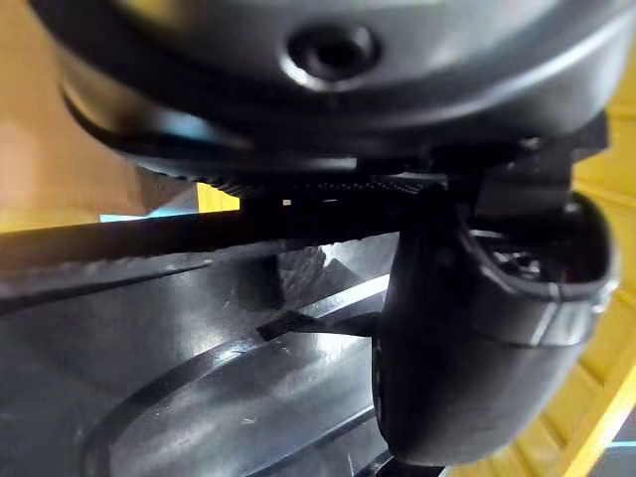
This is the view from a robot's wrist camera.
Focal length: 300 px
How far back from the lens is the point at (26,378) in cm? ~6 centimetres
How far back from the lens is the point at (555,128) in cm? ~5 centimetres
How far back from the lens is the point at (94,390) in cm? ~7 centimetres
How far back from the lens is the point at (26,458) in cm? ~7 centimetres
